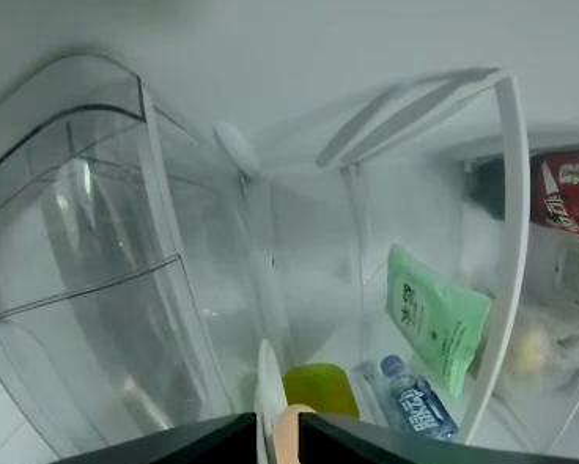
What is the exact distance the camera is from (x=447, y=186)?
37.0 centimetres

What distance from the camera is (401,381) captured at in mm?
292

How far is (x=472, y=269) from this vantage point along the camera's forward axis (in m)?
0.387

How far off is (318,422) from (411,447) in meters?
0.039

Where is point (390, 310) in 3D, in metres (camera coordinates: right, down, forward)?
(0.131, 0.095, 0.277)

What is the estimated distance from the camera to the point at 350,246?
37.7 cm

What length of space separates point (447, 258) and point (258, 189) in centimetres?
34.4

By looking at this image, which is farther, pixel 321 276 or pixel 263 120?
pixel 321 276

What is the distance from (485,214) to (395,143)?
27.4 cm

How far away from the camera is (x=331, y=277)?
38.0 cm

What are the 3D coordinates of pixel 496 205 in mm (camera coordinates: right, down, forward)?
(321, -61, 317)

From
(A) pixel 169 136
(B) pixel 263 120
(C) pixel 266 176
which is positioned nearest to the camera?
(A) pixel 169 136

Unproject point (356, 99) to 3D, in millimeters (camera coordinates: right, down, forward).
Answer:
(41, -84, 145)

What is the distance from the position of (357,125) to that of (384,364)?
0.382 metres

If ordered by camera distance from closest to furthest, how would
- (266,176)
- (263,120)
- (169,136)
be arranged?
(169,136) → (263,120) → (266,176)

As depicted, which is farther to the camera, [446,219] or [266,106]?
[446,219]

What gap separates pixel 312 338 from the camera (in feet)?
1.269

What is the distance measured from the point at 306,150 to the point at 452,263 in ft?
1.092

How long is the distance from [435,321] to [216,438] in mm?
199

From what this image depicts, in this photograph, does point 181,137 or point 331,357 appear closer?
point 181,137

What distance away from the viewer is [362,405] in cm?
31.6

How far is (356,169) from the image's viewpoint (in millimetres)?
361

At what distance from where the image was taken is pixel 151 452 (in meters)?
0.046
